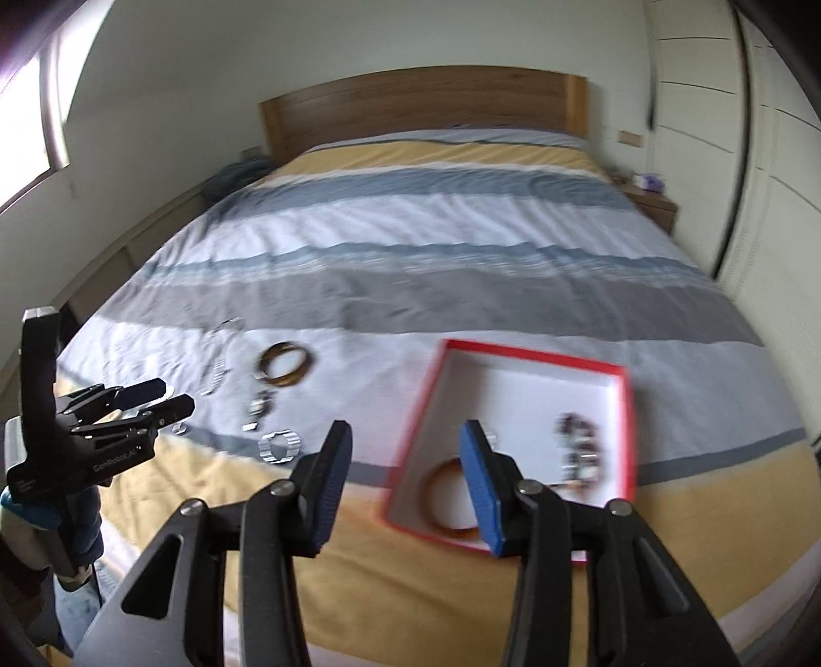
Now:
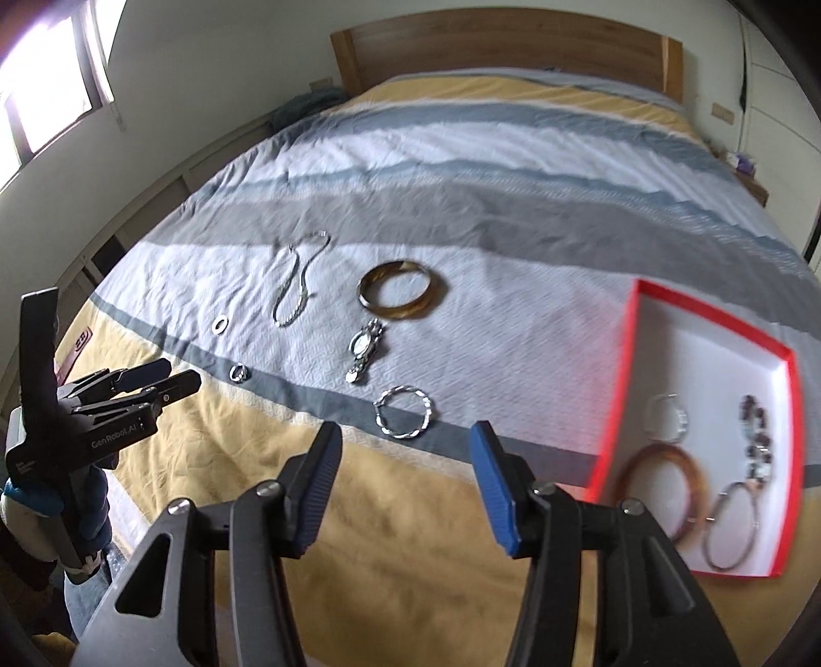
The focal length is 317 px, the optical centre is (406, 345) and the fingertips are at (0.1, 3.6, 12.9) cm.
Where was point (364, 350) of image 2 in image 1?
[258, 408]
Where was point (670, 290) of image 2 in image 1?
[478, 342]
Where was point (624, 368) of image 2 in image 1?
[419, 409]
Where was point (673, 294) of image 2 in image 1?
[481, 344]
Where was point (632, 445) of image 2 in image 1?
[430, 461]
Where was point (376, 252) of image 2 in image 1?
[271, 335]
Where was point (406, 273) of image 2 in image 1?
[288, 351]
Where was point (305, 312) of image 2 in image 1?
[223, 383]
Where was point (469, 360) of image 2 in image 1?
[324, 410]
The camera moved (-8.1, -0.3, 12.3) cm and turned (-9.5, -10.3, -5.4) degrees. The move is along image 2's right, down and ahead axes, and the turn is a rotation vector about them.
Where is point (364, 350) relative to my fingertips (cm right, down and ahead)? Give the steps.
Match in image 1: (258, 408)
Lens distortion: too large to triangulate
Depth by eye ≈ 25.3 cm
Right of the camera = (x - centre x) · depth / focal length = (364 - 406) · 25.3 / 317 = -3.4 cm
Down from the camera = (y - centre y) · depth / focal length = (350 - 345) · 25.3 / 317 = 0.4 cm
Offset = (right, down, depth) - fingertips = (-3.4, 0.4, 25.3) - (0.1, 3.6, 12.9) = (-3.5, -3.2, 12.4) cm
Is that point where the fingertips would close? no
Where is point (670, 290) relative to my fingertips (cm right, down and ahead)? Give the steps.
Match in image 1: (478, 342)
Lens distortion: too large to triangulate
Depth by eye ≈ 18.9 cm
Right of the camera ≈ 21.8 cm
Down from the camera ≈ -4.5 cm
Offset = (right, down, depth) - fingertips = (21.8, -4.5, 18.9) - (0.1, 3.6, 12.9) = (21.7, -8.1, 6.0) cm
Is that point where the fingertips would close? no
